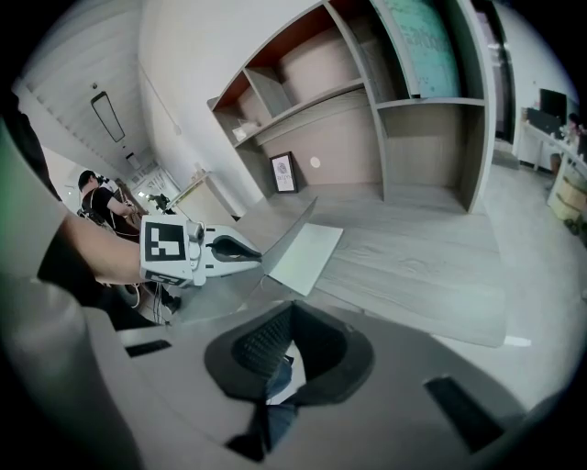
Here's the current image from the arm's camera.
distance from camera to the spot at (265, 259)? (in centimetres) Maybe 27.7 centimetres.
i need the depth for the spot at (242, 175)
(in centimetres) About 100.8 centimetres.
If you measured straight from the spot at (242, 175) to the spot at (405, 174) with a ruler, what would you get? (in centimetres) Estimated: 103.9 centimetres.
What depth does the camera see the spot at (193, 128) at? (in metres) I'd estimate 0.858 metres.
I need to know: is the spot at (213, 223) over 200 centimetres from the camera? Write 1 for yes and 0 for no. 0
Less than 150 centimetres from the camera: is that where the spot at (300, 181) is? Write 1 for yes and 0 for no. 1
